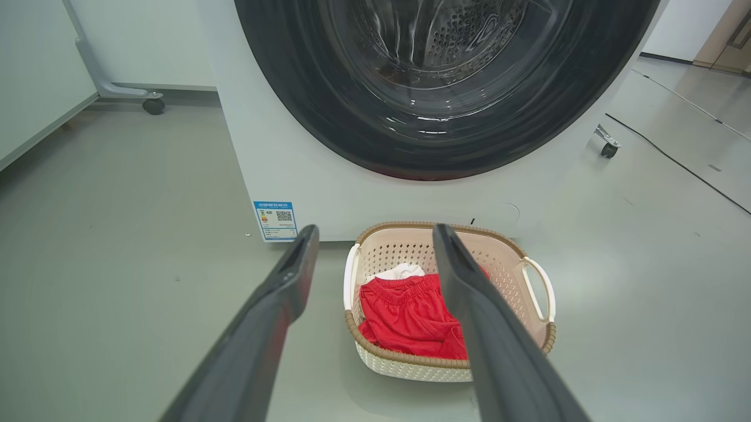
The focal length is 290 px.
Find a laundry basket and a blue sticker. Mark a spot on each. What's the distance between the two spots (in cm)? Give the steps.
Laundry basket: pixel (395, 242), depth ≈ 51.6 cm
Blue sticker: pixel (274, 213), depth ≈ 54.3 cm
Difference in the image plane ≈ 23.4 cm
Depth difference = 54.3 - 51.6 = 2.7 cm
Straight-line distance = √(difference in the image plane² + depth difference²) = √(23.4² + 2.7²) = 23.6 cm
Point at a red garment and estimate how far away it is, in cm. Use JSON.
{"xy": [410, 326], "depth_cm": 46.4}
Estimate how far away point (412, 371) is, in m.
0.38
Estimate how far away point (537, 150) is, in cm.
48.1
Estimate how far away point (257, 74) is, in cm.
37.0
